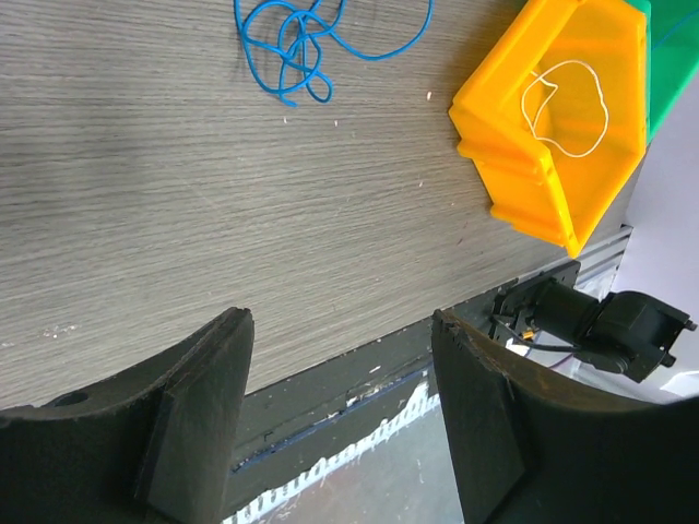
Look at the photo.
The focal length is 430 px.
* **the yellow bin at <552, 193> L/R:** Right.
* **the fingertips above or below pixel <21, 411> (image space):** Above.
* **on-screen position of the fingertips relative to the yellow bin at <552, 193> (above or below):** Below.
